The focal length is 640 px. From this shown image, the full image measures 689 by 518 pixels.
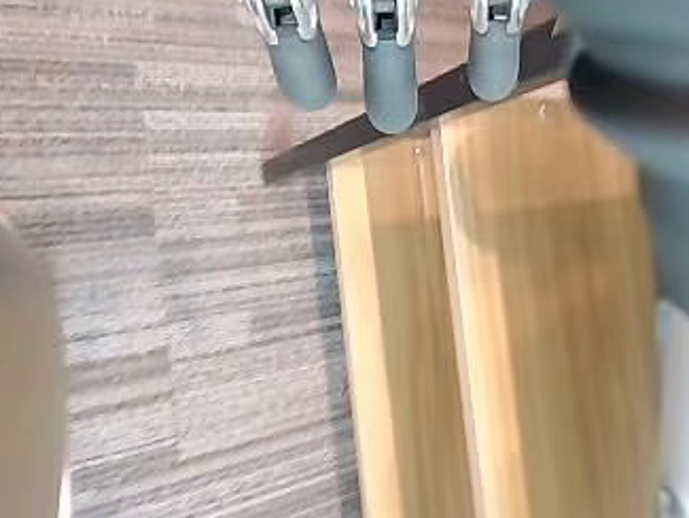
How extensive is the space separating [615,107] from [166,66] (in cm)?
57.9

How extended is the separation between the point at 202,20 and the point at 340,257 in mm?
259

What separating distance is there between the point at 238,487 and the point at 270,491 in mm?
31

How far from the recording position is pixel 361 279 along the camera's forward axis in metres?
0.56

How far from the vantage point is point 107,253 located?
0.57 metres

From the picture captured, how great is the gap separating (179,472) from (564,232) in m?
0.40

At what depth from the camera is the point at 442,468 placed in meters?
0.58

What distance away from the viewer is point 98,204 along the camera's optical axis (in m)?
0.56

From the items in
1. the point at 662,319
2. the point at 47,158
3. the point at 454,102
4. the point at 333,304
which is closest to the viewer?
the point at 662,319

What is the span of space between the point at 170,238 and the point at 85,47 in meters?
0.17

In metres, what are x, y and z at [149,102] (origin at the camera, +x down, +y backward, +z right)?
(-0.139, -0.579, -0.170)

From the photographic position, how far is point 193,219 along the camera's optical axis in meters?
0.60

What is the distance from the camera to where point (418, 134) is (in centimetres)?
40.2

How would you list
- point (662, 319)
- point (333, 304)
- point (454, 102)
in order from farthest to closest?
1. point (333, 304)
2. point (454, 102)
3. point (662, 319)

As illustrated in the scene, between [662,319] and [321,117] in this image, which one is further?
[321,117]

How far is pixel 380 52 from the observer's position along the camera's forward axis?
6.24 inches

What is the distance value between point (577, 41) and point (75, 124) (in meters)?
0.56

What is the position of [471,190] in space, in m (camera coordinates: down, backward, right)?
(-0.044, -0.390, 0.080)

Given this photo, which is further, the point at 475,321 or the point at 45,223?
the point at 45,223

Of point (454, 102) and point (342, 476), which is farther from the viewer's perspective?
point (342, 476)

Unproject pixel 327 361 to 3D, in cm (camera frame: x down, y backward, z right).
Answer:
(10.0, -65.4, -1.5)

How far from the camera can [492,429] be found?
0.40 m

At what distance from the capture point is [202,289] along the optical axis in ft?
1.97
